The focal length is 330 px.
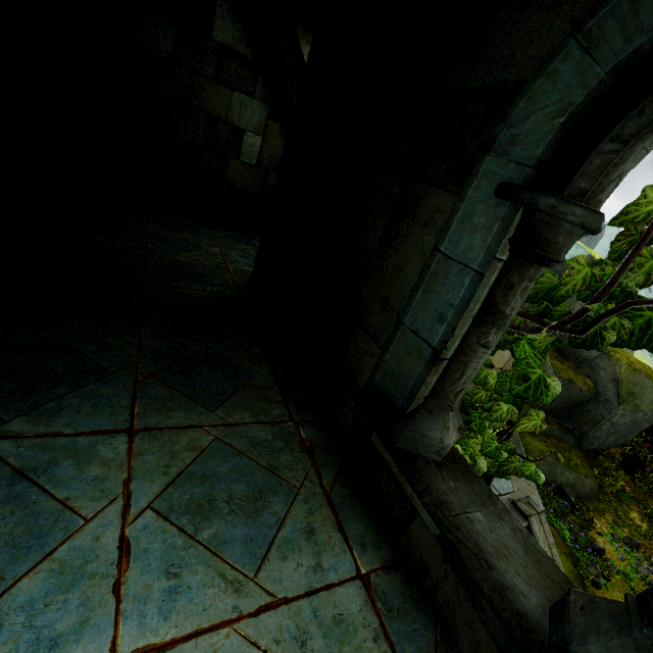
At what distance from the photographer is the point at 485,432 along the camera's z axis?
5.91 ft

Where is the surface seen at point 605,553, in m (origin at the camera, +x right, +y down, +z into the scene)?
(7.65, 6.23, 8.95)

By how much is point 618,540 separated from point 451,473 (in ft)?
42.1

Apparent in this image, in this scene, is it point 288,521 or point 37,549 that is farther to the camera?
point 288,521

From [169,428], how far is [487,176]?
1.85m

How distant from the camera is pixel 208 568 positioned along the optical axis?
119cm

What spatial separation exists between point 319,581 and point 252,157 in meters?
5.56

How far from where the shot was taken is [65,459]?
4.44 ft

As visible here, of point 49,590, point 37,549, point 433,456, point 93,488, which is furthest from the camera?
point 433,456

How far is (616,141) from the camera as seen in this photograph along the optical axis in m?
1.01

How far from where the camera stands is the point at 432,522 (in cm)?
137

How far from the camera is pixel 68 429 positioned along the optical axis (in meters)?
1.47

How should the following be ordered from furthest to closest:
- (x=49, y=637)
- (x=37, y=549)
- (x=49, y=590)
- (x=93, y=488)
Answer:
(x=93, y=488), (x=37, y=549), (x=49, y=590), (x=49, y=637)

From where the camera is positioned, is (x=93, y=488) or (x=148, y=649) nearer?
(x=148, y=649)

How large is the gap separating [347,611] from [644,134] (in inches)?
73.7

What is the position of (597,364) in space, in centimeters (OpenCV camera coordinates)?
(1020, 144, 1229)

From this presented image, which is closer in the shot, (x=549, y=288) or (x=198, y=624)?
(x=198, y=624)

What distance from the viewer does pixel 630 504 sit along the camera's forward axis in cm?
1091

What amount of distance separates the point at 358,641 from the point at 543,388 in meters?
1.20

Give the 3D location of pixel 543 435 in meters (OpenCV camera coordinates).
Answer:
(7.99, 4.00, 12.03)

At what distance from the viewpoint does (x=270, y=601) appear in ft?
3.83

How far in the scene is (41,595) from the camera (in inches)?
38.9

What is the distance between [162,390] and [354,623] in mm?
1434
